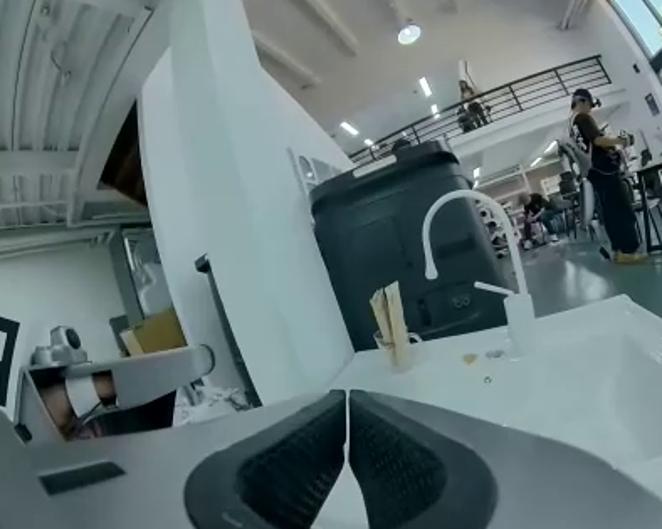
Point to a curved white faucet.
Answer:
(520, 316)

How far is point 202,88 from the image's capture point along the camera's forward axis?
0.612m

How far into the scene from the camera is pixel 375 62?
4.725 metres

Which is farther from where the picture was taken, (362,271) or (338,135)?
(338,135)

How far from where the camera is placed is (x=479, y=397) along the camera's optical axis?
1.198ft

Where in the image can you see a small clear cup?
[397, 348]

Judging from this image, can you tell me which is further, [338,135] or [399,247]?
[338,135]

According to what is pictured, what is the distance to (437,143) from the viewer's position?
25.67 inches

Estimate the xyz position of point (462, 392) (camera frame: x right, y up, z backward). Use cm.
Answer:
(24.2, -23.7, -40.2)

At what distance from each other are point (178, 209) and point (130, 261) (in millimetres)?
937

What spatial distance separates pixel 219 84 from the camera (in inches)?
23.15

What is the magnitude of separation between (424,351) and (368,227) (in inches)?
15.61

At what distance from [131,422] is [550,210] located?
5040mm

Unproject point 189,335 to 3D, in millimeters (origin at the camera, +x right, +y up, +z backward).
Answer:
(-785, -385, -1279)

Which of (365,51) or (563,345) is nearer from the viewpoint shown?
(563,345)

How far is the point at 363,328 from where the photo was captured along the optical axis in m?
0.801

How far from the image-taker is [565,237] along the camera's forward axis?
127.30 inches

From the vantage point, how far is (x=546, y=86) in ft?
11.208

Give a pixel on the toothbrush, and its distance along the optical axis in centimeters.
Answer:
(390,314), 52.8 centimeters

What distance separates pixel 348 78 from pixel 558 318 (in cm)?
644.4
